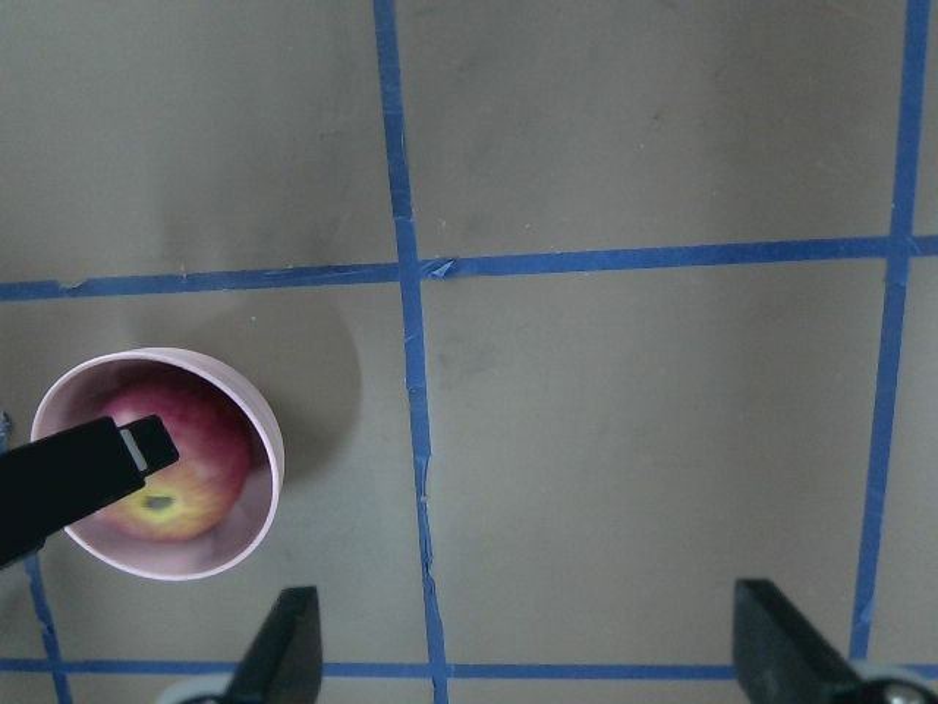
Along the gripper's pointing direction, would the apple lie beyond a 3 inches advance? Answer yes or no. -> yes
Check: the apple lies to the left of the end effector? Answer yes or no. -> yes
